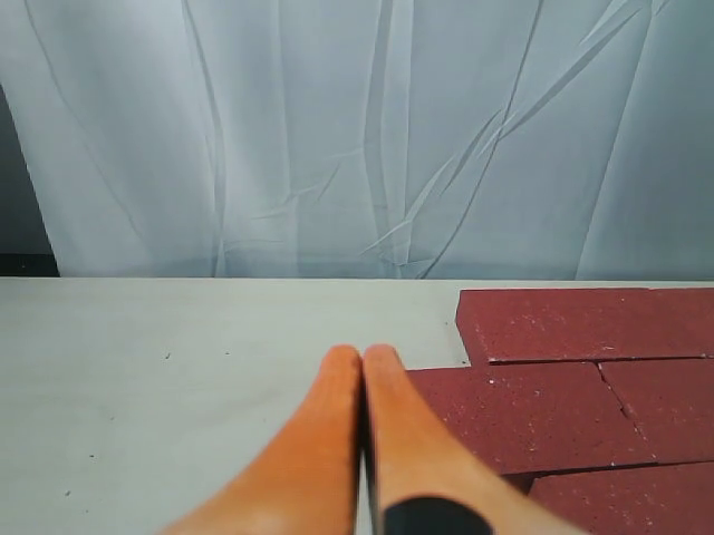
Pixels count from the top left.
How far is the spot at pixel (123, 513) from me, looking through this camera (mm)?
458 mm.
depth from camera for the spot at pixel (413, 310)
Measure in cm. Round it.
70 cm.
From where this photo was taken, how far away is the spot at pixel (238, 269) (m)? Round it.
0.79 m.
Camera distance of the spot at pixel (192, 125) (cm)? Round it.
68 cm.
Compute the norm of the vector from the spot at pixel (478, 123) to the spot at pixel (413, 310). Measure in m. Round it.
0.25 m.
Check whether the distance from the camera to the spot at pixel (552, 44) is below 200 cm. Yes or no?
Yes.
